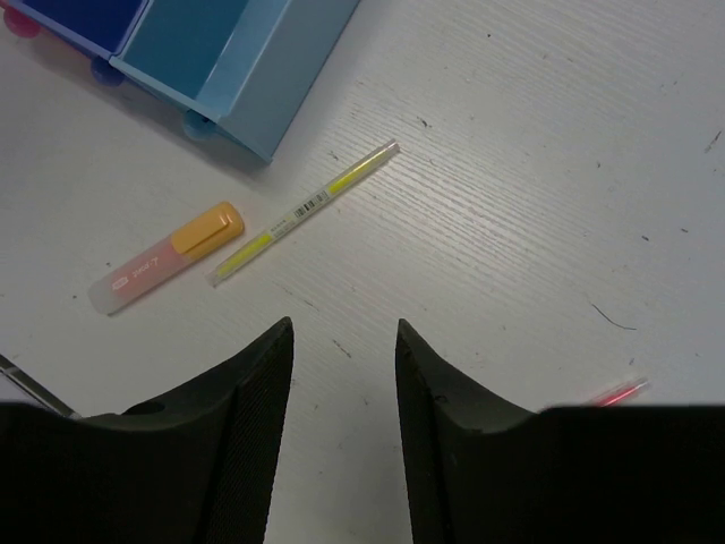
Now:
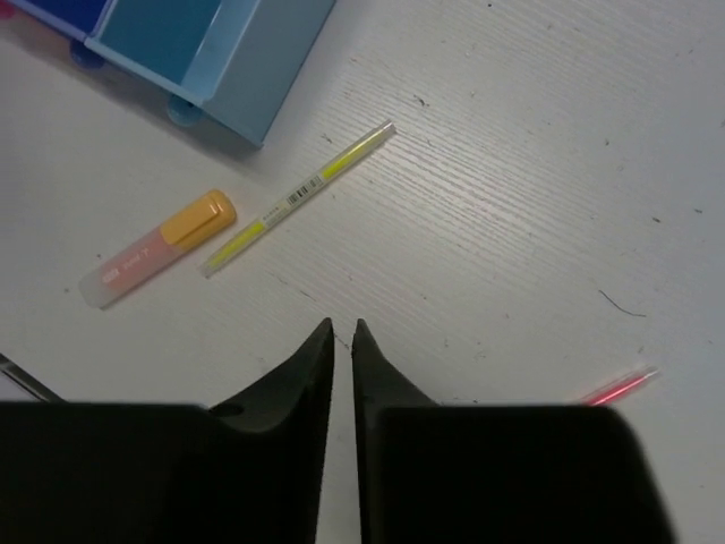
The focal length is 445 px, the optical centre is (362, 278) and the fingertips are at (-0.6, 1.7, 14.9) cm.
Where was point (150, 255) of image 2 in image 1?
[159, 263]
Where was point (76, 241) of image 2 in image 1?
[86, 250]
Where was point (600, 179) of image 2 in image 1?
[593, 199]
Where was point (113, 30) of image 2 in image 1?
[136, 49]
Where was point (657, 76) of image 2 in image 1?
[645, 104]
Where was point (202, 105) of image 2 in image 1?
[219, 122]
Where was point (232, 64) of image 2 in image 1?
[249, 83]
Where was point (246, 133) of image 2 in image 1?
[256, 148]
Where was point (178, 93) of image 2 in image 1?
[197, 109]
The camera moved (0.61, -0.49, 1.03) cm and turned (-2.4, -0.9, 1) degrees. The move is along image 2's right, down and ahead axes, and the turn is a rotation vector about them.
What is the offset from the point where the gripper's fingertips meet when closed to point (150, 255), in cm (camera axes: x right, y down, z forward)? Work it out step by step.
Same point in image 1: (159, 263)
Lens distortion: small
Without the rotation = (159, 263) rotated by (2.4, 0.9, -1) degrees = (167, 248)
Disparity in x = 167 - 150 = 17 px
Pixels from centre = 167 - 362 = -195 px
Depth = (focal length * move right - pixels from centre * move ahead) / disparity = (445 * 0.61 - (-195) * 1.03) / 17 = (271.45 - (-200.85)) / 17 = 472.3 / 17 = 27.8 cm
Right of the camera: about -13.4 cm
Down from the camera: about -1.5 cm
From the fingertips = (right, down, depth) - fingertips = (-13.4, -1.5, 27.8) - (-0.6, 1.7, 14.9) = (-12.8, -3.2, 12.9) cm
If I closed now, would that point be between the fingertips? no
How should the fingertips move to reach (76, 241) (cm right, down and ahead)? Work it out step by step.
Same point in image 1: (86, 250)
Lens distortion: small
Without the rotation = (86, 250) rotated by (2.4, 0.9, -1) degrees = (94, 236)
Disparity in x = 94 - 76 = 18 px
Pixels from centre = 94 - 362 = -268 px
Depth = (focal length * move right - pixels from centre * move ahead) / disparity = (445 * 0.61 - (-268) * 1.03) / 18 = (271.45 - (-276.04)) / 18 = 547.49 / 18 = 30.4 cm
Right of the camera: about -19.8 cm
Down from the camera: about -2.5 cm
From the fingertips = (right, down, depth) - fingertips = (-19.8, -2.5, 30.4) - (-0.6, 1.7, 14.9) = (-19.2, -4.2, 15.5) cm
If I closed now, would that point be between the fingertips? no
